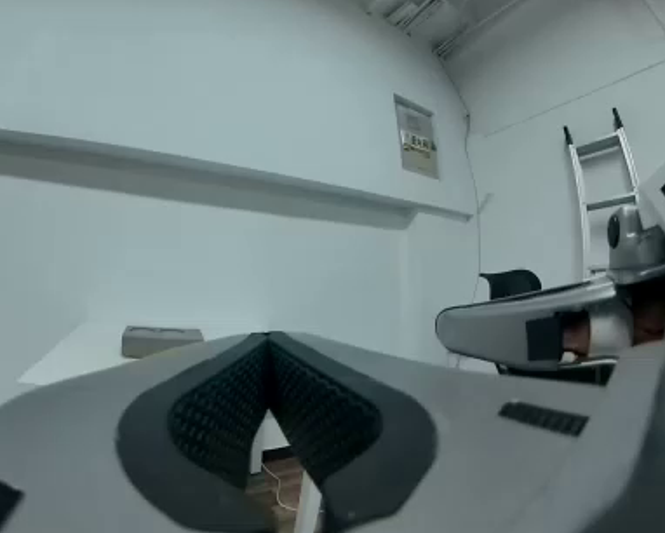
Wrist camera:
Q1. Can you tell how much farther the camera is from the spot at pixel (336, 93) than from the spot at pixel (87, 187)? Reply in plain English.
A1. Just about 2 feet.

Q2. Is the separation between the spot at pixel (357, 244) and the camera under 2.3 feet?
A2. No.

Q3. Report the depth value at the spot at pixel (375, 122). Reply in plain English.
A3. That's 5 feet.

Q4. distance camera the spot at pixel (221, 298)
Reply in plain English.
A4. Roughly 4 feet from the viewpoint.

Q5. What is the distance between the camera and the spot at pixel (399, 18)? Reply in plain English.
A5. Looks like 6 feet.

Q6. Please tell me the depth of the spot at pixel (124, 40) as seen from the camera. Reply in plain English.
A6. Around 2 feet.

